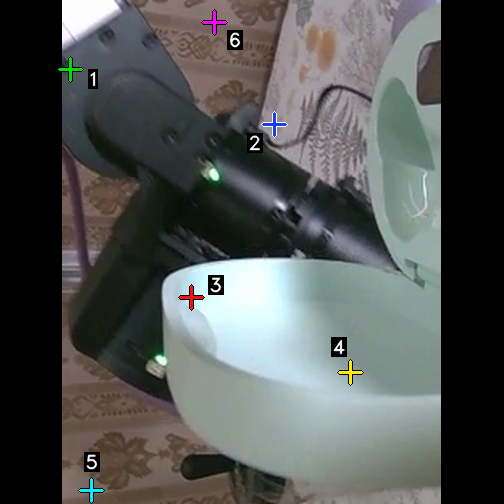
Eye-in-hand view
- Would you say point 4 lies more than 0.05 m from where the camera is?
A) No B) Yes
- B
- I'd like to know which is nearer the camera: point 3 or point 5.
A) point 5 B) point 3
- B
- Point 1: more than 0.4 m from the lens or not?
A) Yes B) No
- B
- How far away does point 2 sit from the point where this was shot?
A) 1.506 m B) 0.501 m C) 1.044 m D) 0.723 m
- D
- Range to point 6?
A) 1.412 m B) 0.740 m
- B
